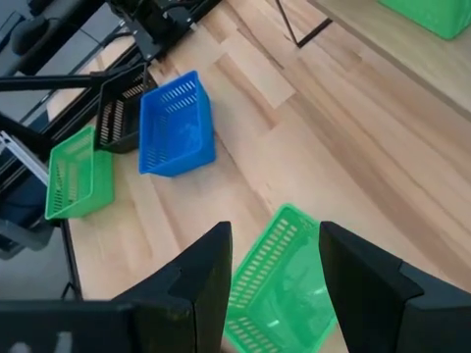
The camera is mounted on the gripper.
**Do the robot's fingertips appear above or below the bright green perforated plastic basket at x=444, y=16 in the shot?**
below

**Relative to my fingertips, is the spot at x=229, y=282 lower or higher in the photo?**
lower

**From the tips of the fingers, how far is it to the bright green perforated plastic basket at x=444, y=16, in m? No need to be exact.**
0.21 m

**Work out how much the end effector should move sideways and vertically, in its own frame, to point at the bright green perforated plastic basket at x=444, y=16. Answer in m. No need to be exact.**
0.12 m right, then 0.08 m up

